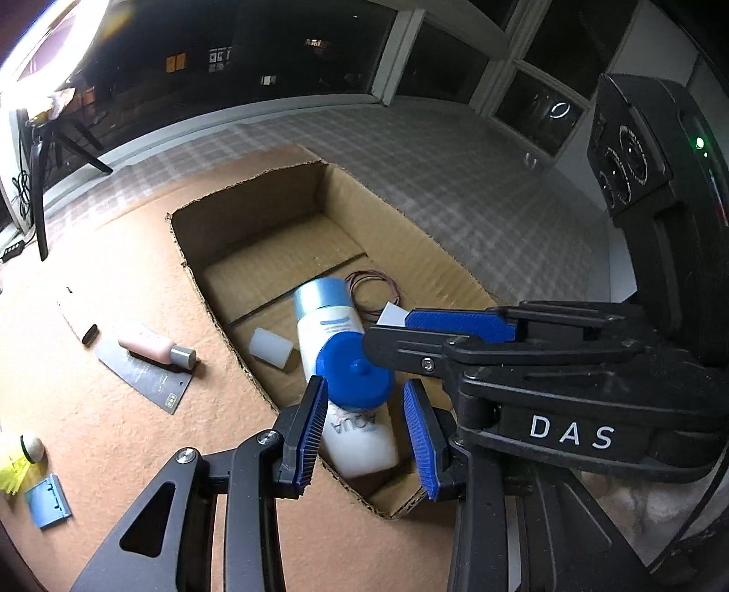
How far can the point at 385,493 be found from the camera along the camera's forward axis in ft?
0.486

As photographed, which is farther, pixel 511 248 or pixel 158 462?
pixel 511 248

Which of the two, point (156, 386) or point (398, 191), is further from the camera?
point (398, 191)

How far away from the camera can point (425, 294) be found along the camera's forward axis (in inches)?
9.89

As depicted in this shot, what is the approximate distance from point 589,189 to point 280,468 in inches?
56.61

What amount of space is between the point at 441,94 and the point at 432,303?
1.054m

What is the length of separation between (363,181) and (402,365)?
1.109 ft

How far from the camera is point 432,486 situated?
0.064m

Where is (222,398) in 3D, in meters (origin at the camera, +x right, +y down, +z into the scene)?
(-0.104, 0.064, 0.177)

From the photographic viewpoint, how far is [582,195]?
85.9cm

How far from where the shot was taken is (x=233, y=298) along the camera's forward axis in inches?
8.52

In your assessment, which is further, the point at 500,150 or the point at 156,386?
the point at 500,150

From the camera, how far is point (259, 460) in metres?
0.068

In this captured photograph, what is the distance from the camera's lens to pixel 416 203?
372mm

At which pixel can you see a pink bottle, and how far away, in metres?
(151, 349), 0.160 metres

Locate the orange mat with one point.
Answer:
(114, 433)

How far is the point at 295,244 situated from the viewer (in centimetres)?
26.2

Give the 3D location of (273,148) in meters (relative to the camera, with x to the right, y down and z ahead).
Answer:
(-0.147, -0.255, 0.373)

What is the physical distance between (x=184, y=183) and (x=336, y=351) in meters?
0.321
